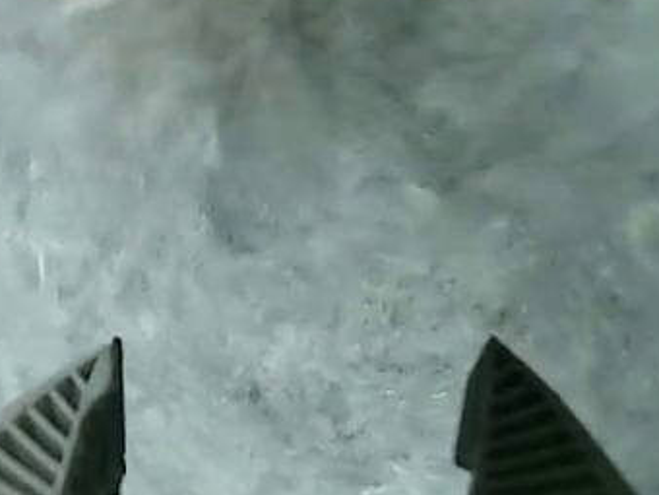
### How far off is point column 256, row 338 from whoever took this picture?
19.1 cm from the camera.

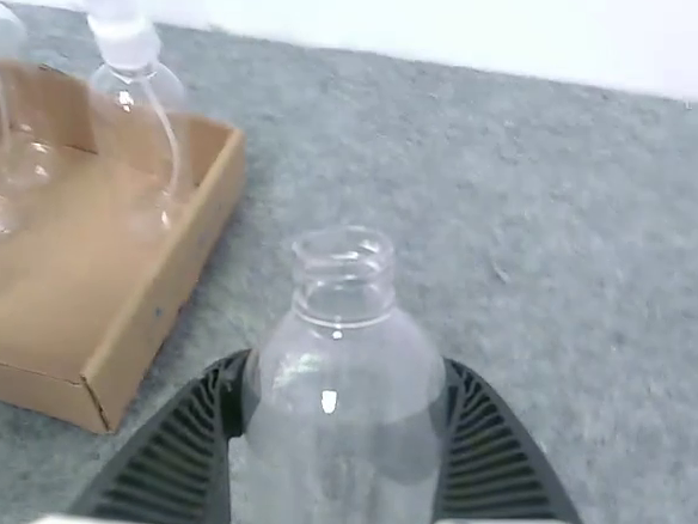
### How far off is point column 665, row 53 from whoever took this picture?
48.1 cm from the camera.

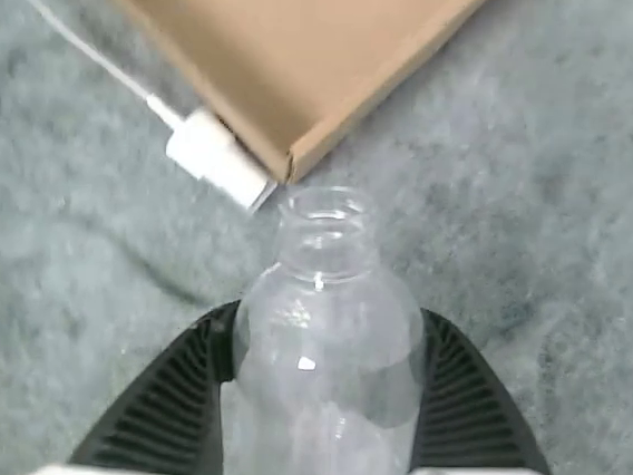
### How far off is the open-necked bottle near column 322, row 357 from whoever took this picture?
11.7 cm from the camera.

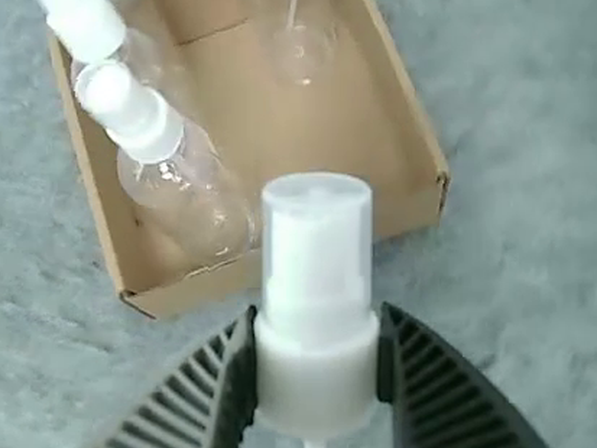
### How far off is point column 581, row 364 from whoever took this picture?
27.6 cm from the camera.

